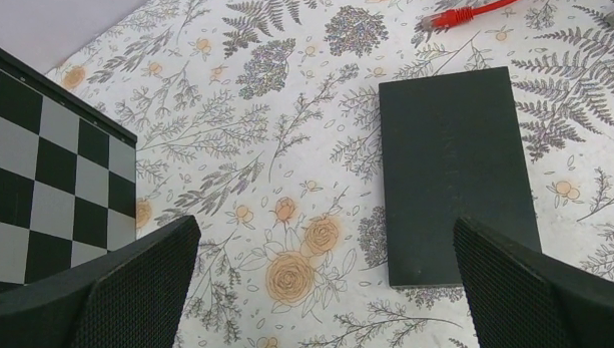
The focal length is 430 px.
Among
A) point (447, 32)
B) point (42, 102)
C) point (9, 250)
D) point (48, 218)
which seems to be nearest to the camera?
point (9, 250)

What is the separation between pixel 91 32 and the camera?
0.506 meters

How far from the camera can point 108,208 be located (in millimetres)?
370

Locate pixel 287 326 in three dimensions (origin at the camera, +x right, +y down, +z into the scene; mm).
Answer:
(-14, 114, 325)

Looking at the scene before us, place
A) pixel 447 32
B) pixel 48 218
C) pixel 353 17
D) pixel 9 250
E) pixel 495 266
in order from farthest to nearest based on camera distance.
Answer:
pixel 353 17, pixel 447 32, pixel 48 218, pixel 9 250, pixel 495 266

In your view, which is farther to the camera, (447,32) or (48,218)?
(447,32)

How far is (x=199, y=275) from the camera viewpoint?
363 mm

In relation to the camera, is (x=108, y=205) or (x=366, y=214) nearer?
(x=366, y=214)

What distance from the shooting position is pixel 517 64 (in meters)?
0.340

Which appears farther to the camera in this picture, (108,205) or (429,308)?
(108,205)

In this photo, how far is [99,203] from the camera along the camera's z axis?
0.361 metres

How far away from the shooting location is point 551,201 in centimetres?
29.7

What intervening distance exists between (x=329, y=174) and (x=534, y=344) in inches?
10.74

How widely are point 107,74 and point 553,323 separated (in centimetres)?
49.9

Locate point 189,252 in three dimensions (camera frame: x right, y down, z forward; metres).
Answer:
(-0.038, 0.025, 0.143)

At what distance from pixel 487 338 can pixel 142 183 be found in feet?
1.191

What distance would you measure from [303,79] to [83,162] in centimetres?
19.8

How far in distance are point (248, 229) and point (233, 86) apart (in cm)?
14.4

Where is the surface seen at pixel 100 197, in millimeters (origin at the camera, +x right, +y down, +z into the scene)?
(-169, 19, 364)

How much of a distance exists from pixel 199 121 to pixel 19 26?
0.227 meters

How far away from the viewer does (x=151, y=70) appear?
46.3 centimetres

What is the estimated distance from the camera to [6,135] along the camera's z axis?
295 millimetres

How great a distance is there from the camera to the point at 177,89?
17.40 inches
